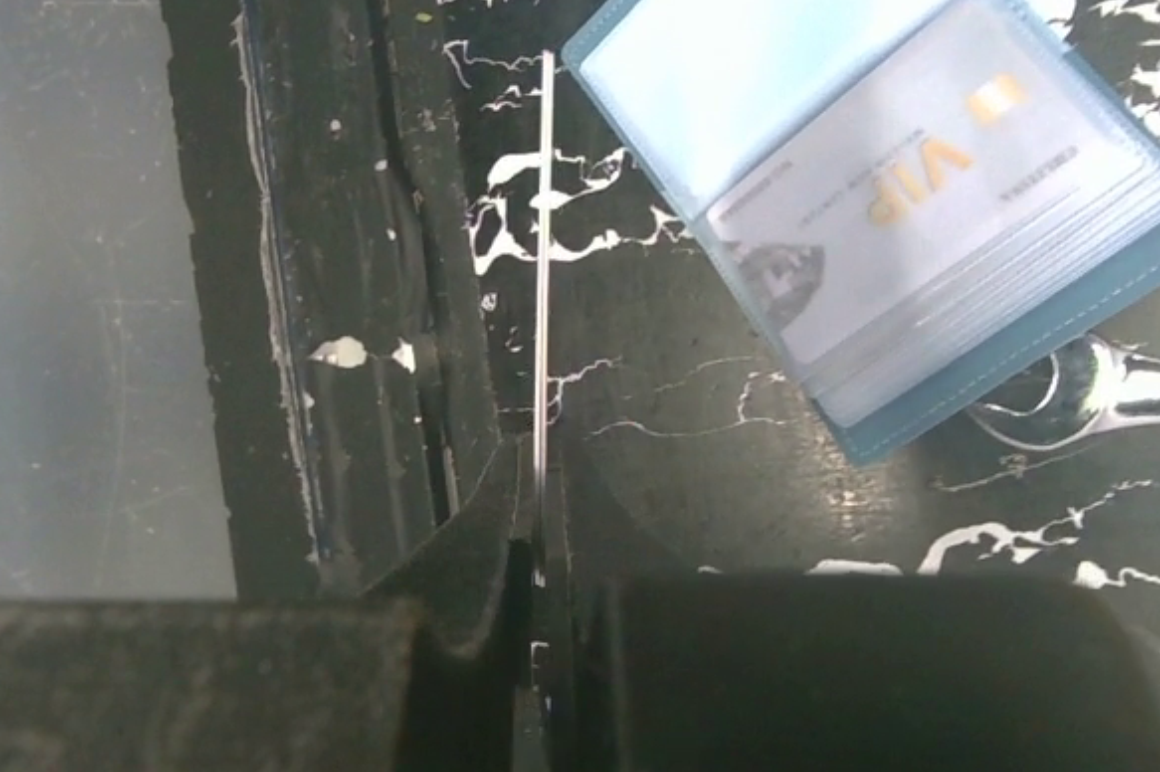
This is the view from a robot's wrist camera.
- Which of the image's two halves, right or left, should you print if you want the white credit card located at (967,136) out of the print?
- Left.
- For the slowest grab of the card holder located at (922,186), should the gripper parked at the left or right edge of the picture be used?
- Left.
